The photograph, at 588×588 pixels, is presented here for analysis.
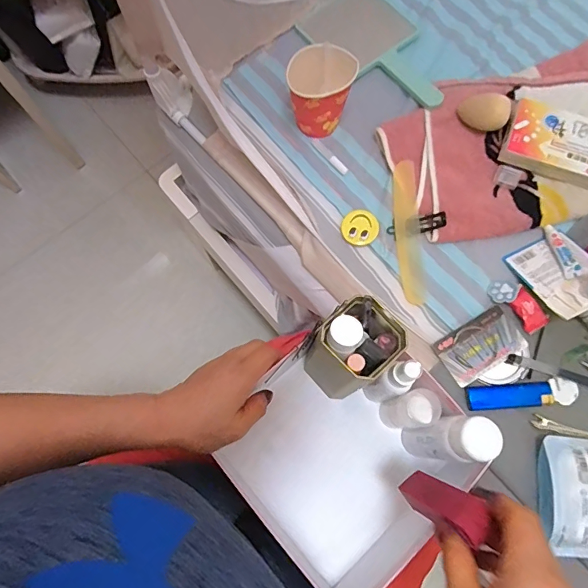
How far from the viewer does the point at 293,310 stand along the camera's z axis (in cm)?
64.4

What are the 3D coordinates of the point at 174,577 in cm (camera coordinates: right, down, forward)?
(-6.4, 15.1, 23.4)

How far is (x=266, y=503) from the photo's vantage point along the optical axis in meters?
0.457

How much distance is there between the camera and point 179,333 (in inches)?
37.51

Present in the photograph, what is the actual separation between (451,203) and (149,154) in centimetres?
85.3

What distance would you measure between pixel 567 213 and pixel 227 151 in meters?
0.402

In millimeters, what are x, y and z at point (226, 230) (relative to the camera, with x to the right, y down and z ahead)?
(-105, -98, 676)

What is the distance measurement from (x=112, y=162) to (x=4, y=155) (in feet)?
0.880

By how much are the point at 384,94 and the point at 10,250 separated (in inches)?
37.03

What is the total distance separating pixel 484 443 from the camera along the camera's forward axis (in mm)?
346

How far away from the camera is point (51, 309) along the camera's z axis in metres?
1.005

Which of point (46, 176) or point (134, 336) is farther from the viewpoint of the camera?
point (46, 176)

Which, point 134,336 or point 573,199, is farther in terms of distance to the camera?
point 134,336

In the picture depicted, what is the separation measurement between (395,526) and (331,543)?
0.069 m

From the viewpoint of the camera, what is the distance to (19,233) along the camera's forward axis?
3.449ft

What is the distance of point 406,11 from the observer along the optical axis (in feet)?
1.898

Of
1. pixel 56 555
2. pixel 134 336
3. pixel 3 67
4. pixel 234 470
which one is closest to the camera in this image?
pixel 56 555

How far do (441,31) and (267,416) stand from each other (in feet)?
1.749

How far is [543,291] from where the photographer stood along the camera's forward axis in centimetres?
46.6

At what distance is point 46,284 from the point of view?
1.032 m

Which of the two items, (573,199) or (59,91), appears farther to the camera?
(59,91)

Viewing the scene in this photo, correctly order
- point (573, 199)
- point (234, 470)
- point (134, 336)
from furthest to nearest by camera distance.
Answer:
point (134, 336)
point (573, 199)
point (234, 470)

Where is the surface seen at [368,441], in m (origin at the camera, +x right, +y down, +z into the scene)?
(0.082, 0.162, 0.482)
